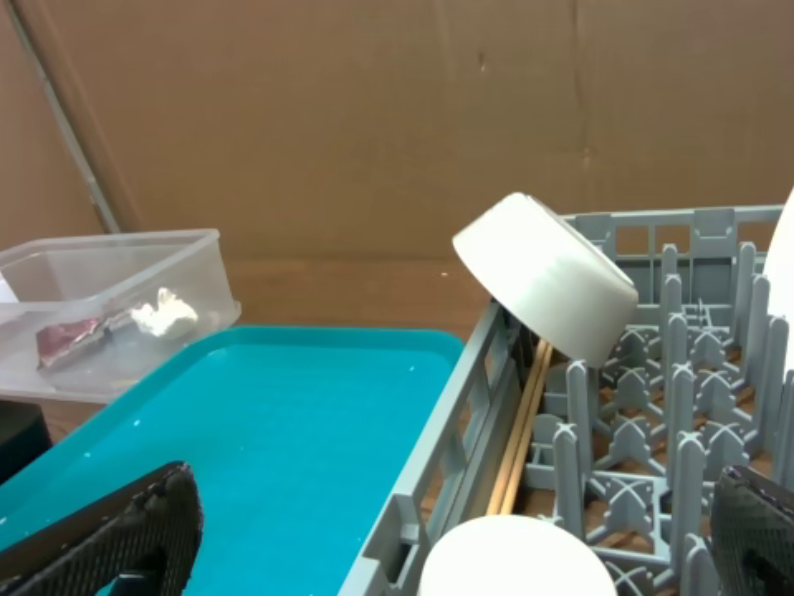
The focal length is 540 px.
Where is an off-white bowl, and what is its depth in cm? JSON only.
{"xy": [545, 273], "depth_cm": 27.3}
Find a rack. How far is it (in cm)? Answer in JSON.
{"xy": [425, 480], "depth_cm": 22.6}
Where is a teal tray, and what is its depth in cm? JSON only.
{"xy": [243, 431], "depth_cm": 43.0}
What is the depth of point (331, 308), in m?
0.620
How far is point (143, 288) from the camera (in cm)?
49.6
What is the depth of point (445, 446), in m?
0.256
